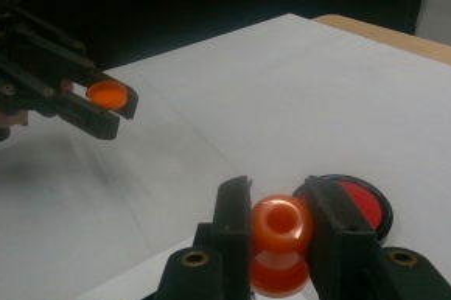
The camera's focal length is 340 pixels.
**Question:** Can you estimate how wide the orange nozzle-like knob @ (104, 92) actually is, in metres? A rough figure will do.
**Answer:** 0.03

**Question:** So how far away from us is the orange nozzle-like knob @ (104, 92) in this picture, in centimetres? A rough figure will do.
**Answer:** 24

